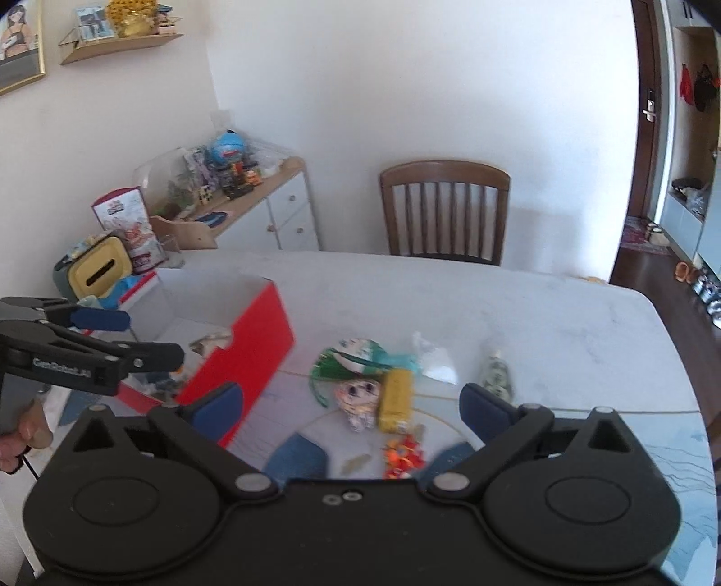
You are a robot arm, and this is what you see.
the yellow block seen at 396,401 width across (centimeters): 3.3
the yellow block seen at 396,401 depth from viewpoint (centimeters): 34.7
